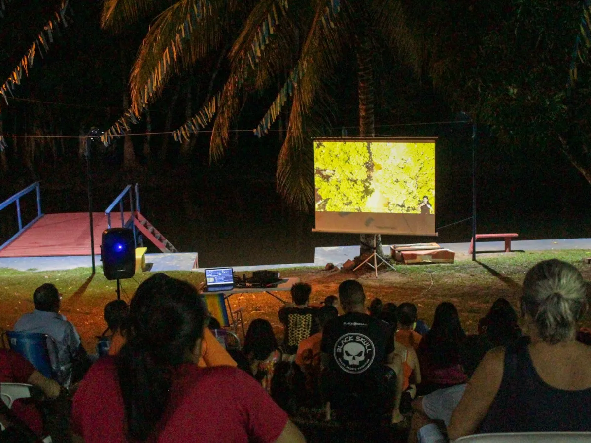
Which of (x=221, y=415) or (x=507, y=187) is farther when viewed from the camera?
(x=507, y=187)

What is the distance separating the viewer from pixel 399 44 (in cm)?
1308

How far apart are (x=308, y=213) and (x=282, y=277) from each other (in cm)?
1287

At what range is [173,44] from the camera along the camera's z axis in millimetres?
10572

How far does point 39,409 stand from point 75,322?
7.38m

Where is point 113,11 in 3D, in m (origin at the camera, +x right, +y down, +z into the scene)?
(-2.76, -3.17, 11.08)

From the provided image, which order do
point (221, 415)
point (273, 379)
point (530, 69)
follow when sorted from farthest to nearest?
point (530, 69), point (273, 379), point (221, 415)

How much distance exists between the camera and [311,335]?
6109 mm

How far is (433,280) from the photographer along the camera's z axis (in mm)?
13443

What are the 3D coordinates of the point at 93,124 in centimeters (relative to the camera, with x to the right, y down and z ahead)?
(-1144, -547, 4148)

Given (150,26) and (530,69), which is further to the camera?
(150,26)

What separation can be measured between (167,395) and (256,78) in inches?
422

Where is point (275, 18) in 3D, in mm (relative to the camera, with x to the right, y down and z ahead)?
(-280, -2819, 10172)

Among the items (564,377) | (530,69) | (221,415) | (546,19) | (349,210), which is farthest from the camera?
(349,210)

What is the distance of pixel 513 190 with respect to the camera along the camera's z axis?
116 feet

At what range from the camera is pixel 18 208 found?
18.2m

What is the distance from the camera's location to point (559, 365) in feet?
7.96

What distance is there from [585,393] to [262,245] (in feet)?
59.7

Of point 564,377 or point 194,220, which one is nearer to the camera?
point 564,377

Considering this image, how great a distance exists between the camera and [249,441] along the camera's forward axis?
207 centimetres

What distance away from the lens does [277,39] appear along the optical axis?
11.6 m

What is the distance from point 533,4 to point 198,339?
21.1ft

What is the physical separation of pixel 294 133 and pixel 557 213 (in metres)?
18.2
